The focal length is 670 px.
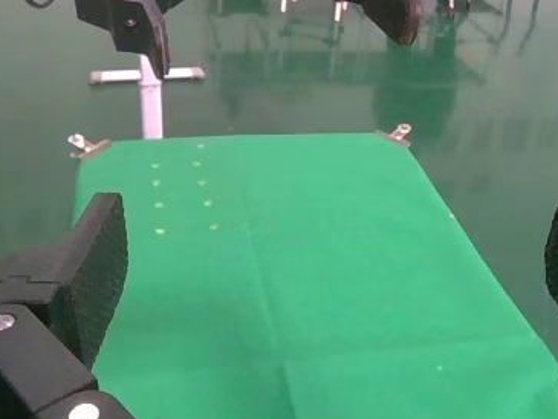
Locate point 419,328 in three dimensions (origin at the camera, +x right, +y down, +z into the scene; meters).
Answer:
(0.182, 0.152, 0.865)

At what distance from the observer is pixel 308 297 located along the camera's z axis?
0.924 meters

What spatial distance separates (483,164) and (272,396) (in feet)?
5.938

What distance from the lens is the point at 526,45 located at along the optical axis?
3262 mm

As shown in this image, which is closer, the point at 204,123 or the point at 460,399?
the point at 460,399

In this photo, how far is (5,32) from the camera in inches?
124.98

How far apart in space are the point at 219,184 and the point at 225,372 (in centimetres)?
41.5

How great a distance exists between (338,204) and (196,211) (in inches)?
9.16

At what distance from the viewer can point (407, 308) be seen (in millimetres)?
895

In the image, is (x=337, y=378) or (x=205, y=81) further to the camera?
(x=205, y=81)

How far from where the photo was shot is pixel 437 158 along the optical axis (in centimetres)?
240.9

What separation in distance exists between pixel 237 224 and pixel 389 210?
0.245m

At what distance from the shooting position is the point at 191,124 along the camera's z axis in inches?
101.97

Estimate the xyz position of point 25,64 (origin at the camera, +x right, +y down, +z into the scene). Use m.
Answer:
(-1.088, -0.623, 2.864)

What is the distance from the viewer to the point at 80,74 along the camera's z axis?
278.6 cm

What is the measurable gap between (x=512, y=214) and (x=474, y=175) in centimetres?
24.2

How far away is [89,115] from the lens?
249.5 centimetres

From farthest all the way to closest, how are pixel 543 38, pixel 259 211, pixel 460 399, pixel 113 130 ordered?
pixel 543 38 > pixel 113 130 > pixel 259 211 > pixel 460 399

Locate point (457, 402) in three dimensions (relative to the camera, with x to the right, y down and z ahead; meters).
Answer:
(0.205, 0.220, 0.765)

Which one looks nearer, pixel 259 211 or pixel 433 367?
pixel 433 367

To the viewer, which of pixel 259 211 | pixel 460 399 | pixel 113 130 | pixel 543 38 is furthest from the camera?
pixel 543 38

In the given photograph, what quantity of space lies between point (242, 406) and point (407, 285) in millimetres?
295

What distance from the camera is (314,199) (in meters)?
1.113
